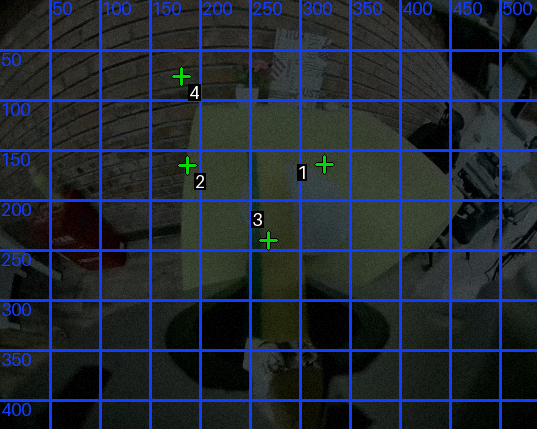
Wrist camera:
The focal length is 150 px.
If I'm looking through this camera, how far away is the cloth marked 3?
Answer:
Roughly 114 mm
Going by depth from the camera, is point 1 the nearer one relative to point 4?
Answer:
Yes
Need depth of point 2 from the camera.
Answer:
Roughly 240 mm
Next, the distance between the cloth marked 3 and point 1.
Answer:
Roughly 222 mm
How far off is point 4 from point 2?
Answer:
Roughly 364 mm
